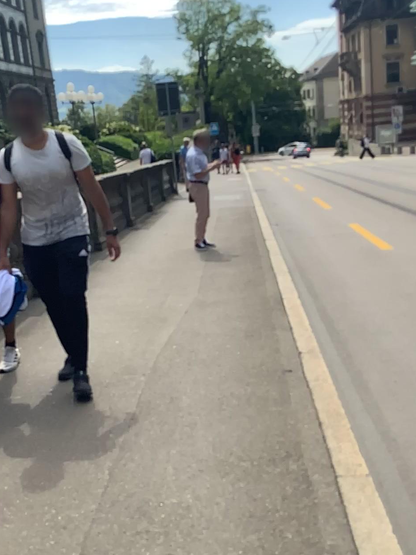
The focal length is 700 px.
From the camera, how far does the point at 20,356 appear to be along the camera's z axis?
16.2ft

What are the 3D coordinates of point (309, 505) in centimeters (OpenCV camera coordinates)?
(40, 91, 281)

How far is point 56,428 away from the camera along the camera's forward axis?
3714mm

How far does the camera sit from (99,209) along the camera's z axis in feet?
14.0

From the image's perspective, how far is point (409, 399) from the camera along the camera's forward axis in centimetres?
408

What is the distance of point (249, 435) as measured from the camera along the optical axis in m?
3.50

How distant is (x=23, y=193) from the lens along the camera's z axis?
166 inches

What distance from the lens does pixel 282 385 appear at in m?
4.15

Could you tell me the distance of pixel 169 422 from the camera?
3.73 metres

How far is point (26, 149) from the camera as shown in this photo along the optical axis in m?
4.15

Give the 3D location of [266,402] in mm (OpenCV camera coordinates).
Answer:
(322, 694, 3913)

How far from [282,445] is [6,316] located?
1.85 meters

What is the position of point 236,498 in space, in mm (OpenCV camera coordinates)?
(116, 914, 2902)
